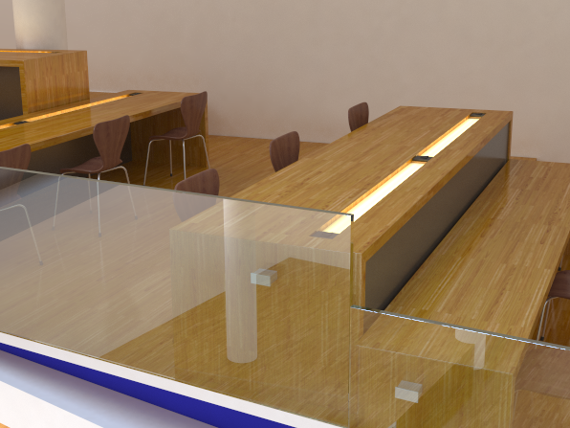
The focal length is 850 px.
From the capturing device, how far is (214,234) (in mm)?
3067

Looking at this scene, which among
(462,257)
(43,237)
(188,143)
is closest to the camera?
(43,237)

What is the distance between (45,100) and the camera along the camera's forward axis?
241 inches

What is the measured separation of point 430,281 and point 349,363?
2.53 ft

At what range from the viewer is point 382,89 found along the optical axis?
7526 mm

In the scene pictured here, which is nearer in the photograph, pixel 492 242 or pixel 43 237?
pixel 43 237

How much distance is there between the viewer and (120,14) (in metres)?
8.37

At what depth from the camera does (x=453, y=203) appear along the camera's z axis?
434 centimetres

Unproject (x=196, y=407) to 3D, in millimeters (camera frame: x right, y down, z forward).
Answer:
(-379, 825, 3632)

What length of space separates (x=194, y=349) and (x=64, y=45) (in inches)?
174

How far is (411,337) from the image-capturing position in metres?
2.80

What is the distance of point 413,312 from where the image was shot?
10.7 feet

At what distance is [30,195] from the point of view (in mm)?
3461

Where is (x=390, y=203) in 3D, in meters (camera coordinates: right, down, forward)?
(0.43, -0.04, 3.56)

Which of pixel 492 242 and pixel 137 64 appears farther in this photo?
pixel 137 64

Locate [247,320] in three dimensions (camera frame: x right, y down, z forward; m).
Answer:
(-0.14, 0.39, 3.10)

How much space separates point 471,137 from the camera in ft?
16.1

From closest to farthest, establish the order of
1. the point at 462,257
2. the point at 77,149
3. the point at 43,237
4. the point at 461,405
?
the point at 461,405, the point at 43,237, the point at 462,257, the point at 77,149

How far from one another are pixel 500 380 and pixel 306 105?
5.38 m

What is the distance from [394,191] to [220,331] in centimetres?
107

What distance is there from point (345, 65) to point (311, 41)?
387 millimetres

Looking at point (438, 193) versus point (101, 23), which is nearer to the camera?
point (438, 193)

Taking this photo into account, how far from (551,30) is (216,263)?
473cm
